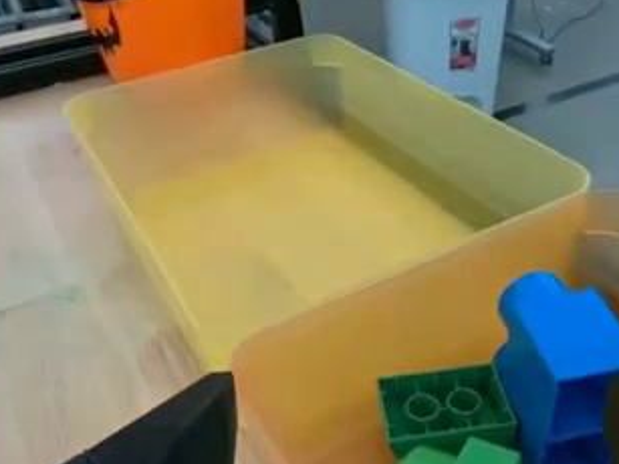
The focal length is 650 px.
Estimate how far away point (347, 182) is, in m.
0.418
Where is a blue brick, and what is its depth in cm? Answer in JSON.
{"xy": [569, 350], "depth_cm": 21.4}
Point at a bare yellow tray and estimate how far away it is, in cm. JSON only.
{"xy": [301, 172], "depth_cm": 43.4}
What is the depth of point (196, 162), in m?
0.440
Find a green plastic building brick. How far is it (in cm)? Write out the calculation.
Location: (448, 408)
Opposite edges: (383, 418), (506, 405)
Size in pixels = sqrt((506 - 383)**2 + (418 - 405)**2) = 124 px
Real size ~ 4.8 cm
Depth = focal length * real size / size in pixels = 650 * 4.8 / 124 = 25.2 cm
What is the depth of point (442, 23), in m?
2.013
